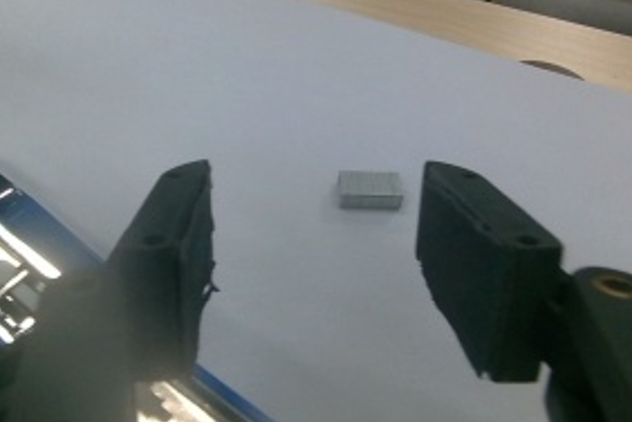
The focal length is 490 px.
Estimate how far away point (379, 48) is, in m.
0.27
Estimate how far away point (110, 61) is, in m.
0.26
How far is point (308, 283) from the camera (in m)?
0.17
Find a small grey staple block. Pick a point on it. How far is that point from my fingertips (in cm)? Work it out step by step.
Where the fingertips would meet: pixel (311, 196), depth ≈ 11.2 cm
Small grey staple block: pixel (370, 189), depth ≈ 18.8 cm
Ahead = object depth − fingertip depth = 18.8 − 11.2 = 7.6 cm
Right of the fingertips ≈ 2.9 cm
Down from the fingertips ≈ 0.2 cm
Distance = √(ahead² + right² + down²) = √(7.6² + 2.9² + 0.2²) = 8.1 cm
